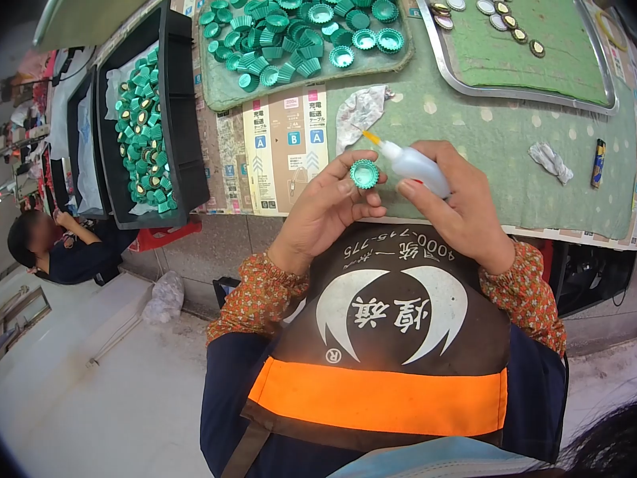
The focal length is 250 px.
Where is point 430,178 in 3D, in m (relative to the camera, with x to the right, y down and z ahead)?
(0.104, -0.056, 0.207)

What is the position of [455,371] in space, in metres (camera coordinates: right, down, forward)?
(0.122, 0.118, 0.170)

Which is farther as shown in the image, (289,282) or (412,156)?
(289,282)

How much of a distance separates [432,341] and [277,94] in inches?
15.00

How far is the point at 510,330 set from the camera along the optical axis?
0.600ft

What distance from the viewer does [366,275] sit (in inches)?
10.81

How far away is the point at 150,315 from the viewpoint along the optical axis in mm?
1588

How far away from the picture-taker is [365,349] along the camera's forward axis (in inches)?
8.50

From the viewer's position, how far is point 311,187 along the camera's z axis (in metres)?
0.29

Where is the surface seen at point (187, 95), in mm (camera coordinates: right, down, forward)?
(-239, -260, 341)

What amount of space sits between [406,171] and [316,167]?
0.17 meters

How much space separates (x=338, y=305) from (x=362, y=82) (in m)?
0.29

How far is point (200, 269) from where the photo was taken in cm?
172.4

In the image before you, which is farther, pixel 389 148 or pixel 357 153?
pixel 357 153

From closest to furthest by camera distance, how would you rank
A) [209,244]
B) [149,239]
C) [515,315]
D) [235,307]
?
[515,315] < [235,307] < [149,239] < [209,244]

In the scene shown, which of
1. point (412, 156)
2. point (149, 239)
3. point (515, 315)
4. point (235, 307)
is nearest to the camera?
point (412, 156)

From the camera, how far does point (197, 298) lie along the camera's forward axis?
72.19 inches

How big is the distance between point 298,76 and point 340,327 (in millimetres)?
329

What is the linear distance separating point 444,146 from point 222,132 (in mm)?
355

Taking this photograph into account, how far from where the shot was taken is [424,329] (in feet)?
0.69

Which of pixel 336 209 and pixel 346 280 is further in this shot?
pixel 336 209

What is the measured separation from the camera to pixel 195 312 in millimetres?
1864

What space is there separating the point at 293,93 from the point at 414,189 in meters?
0.23
